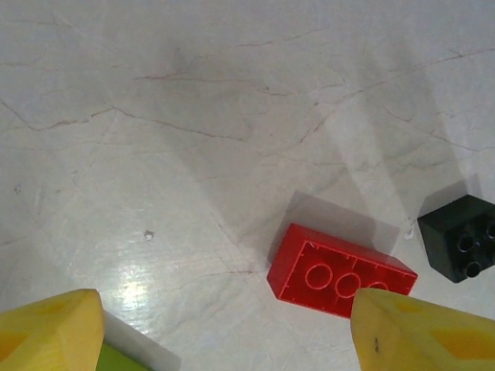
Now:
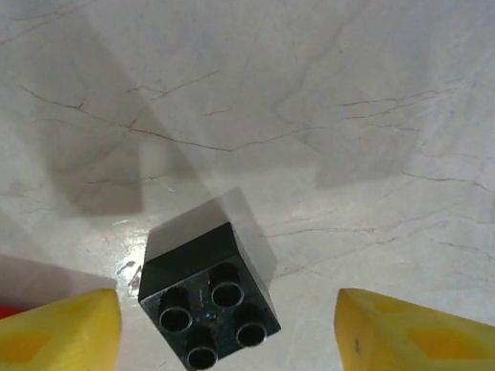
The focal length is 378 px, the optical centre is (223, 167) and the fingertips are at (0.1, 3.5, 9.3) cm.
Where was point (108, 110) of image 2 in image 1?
[423, 123]
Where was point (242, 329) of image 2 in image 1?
out of view
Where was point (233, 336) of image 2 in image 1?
[491, 256]
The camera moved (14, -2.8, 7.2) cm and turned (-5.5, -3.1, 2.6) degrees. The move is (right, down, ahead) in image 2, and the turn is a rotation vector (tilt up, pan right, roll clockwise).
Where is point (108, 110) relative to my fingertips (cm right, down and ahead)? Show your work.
Match in image 1: (423, 123)
Lens distortion: small
Corrected for the turn = (423, 123) rotated by (5.5, 3.1, -2.6) degrees = (451, 74)
Disparity in x = 451 − 108 = 343 px
Pixels from centre = 451 − 223 = 228 px
Depth = (focal length × move right − pixels from centre × move ahead) ÷ disparity = (378 × 14 − 228 × 7.2) ÷ 343 = (5292 − 1641.6) ÷ 343 = 3650.4 ÷ 343 = 10.6 cm
Right of the camera = (x − centre x) × depth ÷ focal length = (108 − 223) × 10.6 ÷ 378 = -3.2 cm
Down from the camera = (y − centre y) × depth ÷ focal length = (110 − 167) × 10.6 ÷ 378 = -1.6 cm
From the fingertips = (right, down, depth) − fingertips = (-3.2, -1.6, 10.6) − (0.1, 3.5, 9.3) = (-3.3, -5.1, 1.3) cm
If I closed now, would that point be between the fingertips? no
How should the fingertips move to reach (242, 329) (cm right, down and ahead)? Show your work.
Match in image 1: out of view, so can't triangulate
Estimated depth ≈ 11.1 cm
Right of the camera = (x − centre x) × depth ÷ focal length = (242 − 223) × 11.1 ÷ 378 = 0.6 cm
Down from the camera = (y − centre y) × depth ÷ focal length = (329 − 167) × 11.1 ÷ 378 = 4.8 cm
From the fingertips = (right, down, depth) − fingertips = (0.6, 4.8, 11.1) − (0.1, 3.5, 9.3) = (0.5, 1.3, 1.8) cm
If I closed now, would that point be between the fingertips? no
